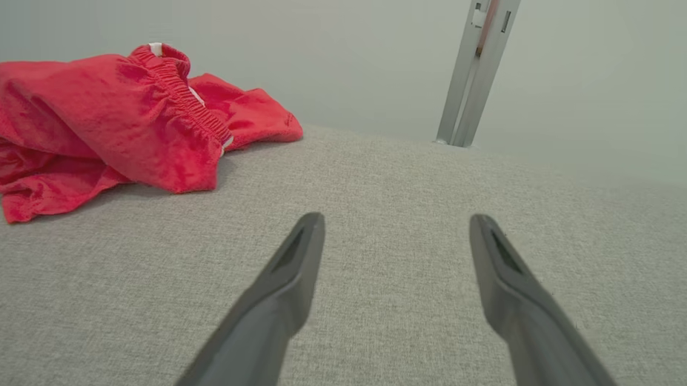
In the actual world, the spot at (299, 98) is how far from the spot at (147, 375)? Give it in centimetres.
62.3 cm.
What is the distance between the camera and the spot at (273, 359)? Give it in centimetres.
7.1 cm.
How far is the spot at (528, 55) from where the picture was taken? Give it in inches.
24.9 in.
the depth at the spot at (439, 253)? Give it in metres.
0.259 m.
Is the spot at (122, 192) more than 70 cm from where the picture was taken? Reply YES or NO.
NO.
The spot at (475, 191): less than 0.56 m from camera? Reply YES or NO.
YES.
